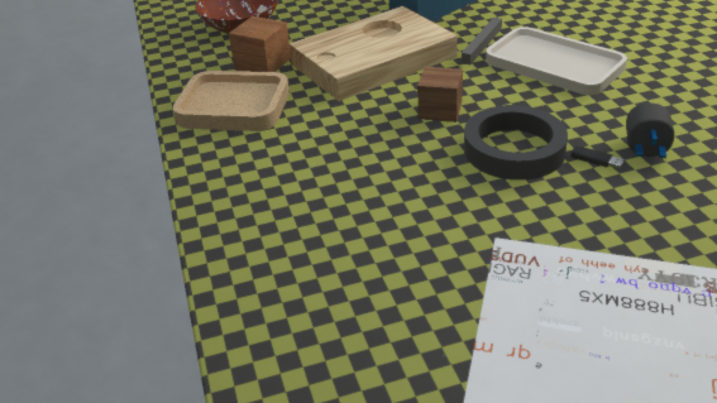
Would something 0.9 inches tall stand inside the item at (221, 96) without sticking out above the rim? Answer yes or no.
No
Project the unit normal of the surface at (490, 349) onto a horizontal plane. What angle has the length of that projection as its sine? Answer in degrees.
About 0°
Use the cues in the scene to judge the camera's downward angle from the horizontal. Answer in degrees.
About 39°
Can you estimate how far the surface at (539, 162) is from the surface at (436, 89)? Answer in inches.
About 5.8 inches
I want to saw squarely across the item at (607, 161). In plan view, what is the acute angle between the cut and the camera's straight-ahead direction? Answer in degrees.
About 32°
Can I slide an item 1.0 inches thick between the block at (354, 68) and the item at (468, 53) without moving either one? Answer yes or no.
No
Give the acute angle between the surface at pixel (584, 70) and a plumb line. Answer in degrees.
About 90°
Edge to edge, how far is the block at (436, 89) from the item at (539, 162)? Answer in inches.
About 1.1 inches
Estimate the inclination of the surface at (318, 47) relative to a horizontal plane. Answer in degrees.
About 1°
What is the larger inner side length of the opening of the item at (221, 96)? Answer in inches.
About 4.2 inches
